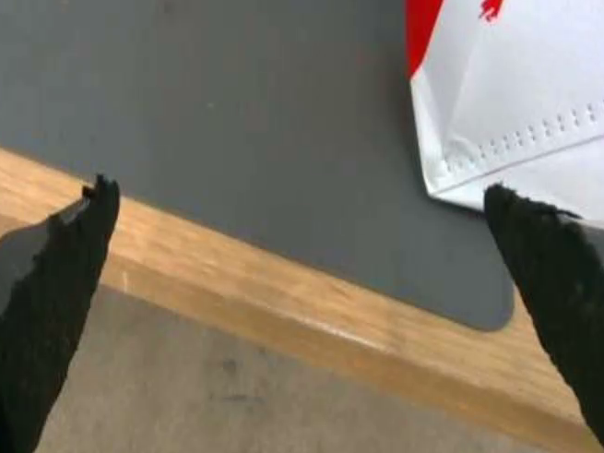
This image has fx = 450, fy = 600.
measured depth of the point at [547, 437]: 198 millimeters
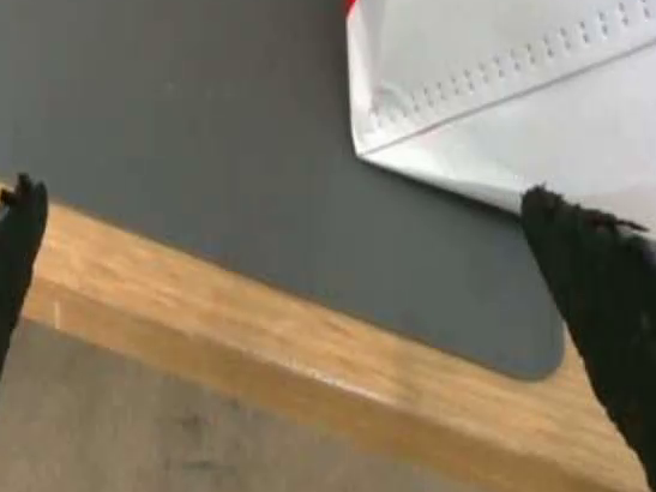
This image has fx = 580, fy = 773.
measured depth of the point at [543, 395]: 204 millimeters
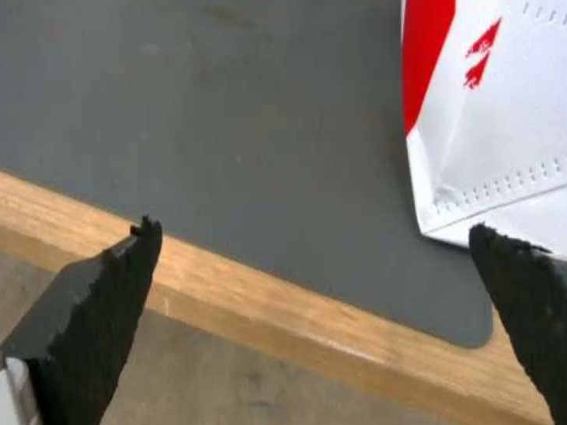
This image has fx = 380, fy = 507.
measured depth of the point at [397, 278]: 208 millimeters
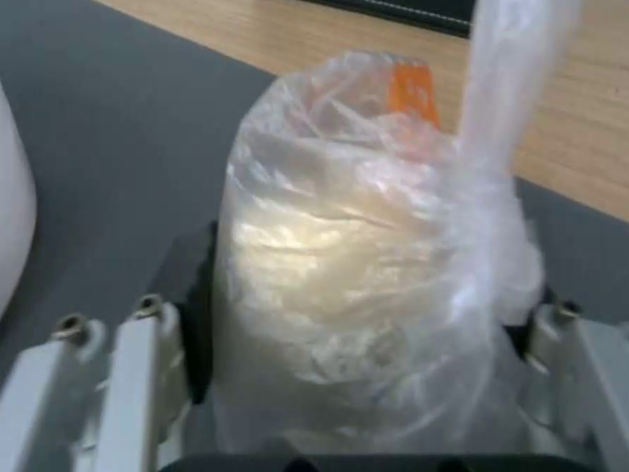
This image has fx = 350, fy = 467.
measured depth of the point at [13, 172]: 146 millimeters
